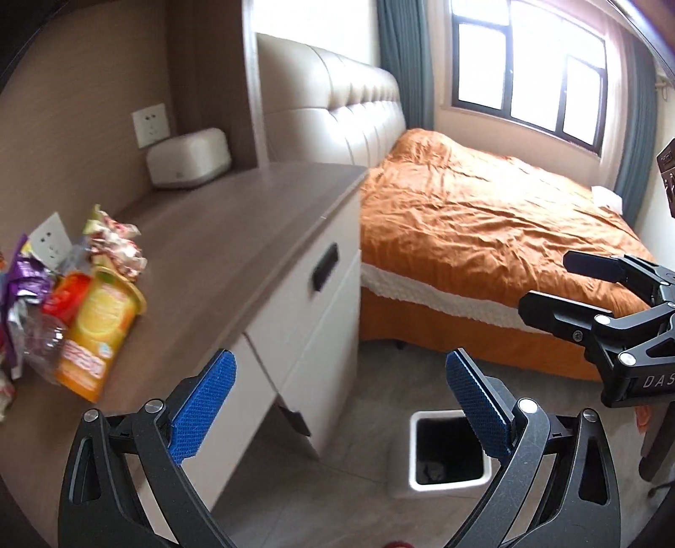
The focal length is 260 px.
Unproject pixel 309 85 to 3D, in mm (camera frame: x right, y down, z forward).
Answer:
(-80, -557, 579)

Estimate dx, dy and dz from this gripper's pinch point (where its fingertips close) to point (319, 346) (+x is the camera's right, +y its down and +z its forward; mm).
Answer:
(-29, 70, 279)

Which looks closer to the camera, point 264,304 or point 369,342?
point 264,304

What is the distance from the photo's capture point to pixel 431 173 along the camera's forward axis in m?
1.14

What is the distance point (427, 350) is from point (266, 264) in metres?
0.97

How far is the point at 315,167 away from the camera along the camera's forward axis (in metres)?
0.40

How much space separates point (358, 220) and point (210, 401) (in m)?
0.42

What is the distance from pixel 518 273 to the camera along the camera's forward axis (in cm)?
60.8

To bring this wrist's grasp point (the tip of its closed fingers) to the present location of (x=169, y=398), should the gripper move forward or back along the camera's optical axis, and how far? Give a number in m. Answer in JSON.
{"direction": "back", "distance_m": 0.060}

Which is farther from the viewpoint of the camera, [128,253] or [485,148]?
[485,148]

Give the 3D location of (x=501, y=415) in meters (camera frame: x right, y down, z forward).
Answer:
(0.052, 0.042, 0.063)

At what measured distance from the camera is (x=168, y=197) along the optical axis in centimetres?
37.1

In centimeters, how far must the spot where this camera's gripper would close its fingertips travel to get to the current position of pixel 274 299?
12.8

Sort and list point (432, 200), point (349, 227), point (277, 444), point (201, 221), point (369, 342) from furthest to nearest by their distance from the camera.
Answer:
point (369, 342), point (432, 200), point (277, 444), point (349, 227), point (201, 221)

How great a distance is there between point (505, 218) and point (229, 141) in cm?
92.9

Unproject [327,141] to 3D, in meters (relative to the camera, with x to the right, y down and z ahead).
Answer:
(-0.033, -0.415, 0.691)

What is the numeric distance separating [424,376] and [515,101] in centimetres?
242.3

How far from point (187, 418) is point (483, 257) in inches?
29.86

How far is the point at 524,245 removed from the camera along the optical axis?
695 mm

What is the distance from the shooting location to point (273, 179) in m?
0.37

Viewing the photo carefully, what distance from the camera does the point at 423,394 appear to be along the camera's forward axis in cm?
87.7

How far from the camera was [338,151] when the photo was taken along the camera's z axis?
756mm

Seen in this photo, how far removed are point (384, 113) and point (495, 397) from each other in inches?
61.91

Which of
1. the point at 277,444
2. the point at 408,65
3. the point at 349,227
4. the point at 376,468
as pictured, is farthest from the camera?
the point at 408,65

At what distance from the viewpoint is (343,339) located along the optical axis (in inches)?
21.46

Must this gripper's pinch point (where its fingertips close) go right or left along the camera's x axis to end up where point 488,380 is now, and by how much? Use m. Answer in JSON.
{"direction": "right", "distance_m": 0.055}

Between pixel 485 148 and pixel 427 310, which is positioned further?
pixel 485 148
